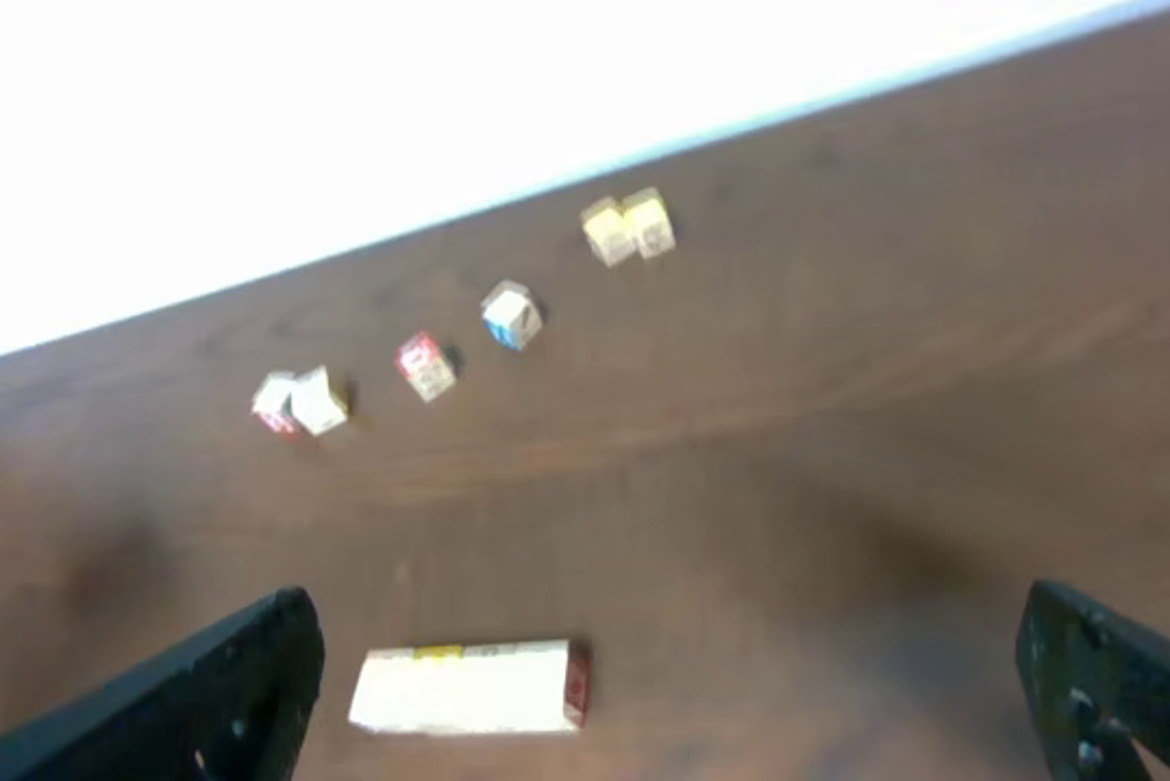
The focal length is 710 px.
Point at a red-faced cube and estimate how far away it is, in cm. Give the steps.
Pixel: (422, 360)
Edges: (406, 343), (444, 390)
Size in the image = sqrt((444 - 406)^2 + (390 - 343)^2) = 60 px
Actual size ≈ 4.7 cm
Distance = focal length * actual size / size in the image = 710 * 4.7 / 60 = 55.6 cm
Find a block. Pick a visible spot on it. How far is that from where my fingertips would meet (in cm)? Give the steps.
Where the fingertips would meet: pixel (653, 645), depth ≈ 9.5 cm
Block: pixel (514, 320), depth ≈ 53.3 cm
Ahead = object depth - fingertip depth = 53.3 - 9.5 = 43.8 cm
Right of the fingertips ≈ -10.6 cm
Down from the fingertips ≈ -8.4 cm
Straight-line distance = sqrt(ahead^2 + right^2 + down^2) = sqrt(43.8^2 + (-10.6)^2 + (-8.4)^2) = 45.8 cm
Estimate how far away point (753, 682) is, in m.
0.35
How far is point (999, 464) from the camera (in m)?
0.38
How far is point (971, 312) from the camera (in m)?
0.45
